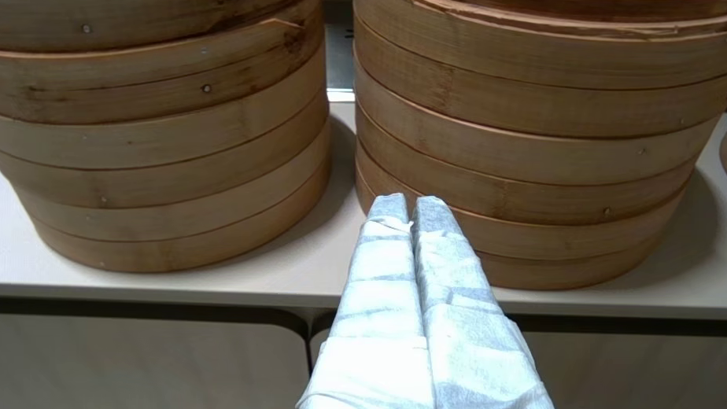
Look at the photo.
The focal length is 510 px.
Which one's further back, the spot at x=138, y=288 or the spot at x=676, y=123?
The spot at x=138, y=288
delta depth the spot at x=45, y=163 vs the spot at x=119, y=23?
4.8 centimeters
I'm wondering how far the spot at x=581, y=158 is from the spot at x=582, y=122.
2.3 centimeters
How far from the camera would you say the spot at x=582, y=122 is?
27.5 centimeters
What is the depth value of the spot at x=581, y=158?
28.9 centimeters
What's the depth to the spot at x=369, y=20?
29.8 centimeters
